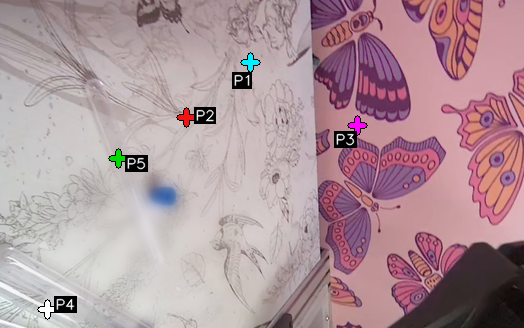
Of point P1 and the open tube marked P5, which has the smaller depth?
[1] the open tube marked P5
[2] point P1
1
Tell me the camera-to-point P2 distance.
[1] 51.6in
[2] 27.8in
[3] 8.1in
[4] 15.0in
4
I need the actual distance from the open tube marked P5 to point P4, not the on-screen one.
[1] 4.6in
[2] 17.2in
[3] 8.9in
1
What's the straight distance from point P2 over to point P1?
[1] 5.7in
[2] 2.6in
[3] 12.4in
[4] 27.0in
1
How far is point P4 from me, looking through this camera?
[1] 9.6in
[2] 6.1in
1
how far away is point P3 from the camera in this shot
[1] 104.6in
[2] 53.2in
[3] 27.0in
3
